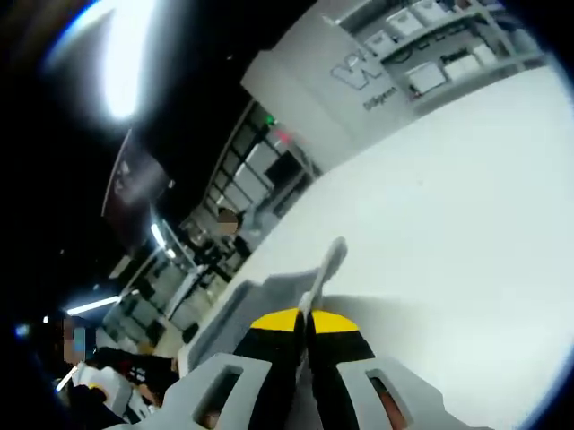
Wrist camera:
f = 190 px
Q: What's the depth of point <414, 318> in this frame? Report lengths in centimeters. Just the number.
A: 13.8
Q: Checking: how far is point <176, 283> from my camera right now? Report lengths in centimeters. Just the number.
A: 388.5
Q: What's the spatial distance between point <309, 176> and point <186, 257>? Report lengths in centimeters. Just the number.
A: 231.8
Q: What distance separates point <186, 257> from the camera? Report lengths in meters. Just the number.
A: 0.649
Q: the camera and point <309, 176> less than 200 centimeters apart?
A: Nope
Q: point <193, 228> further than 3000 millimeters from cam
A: Yep
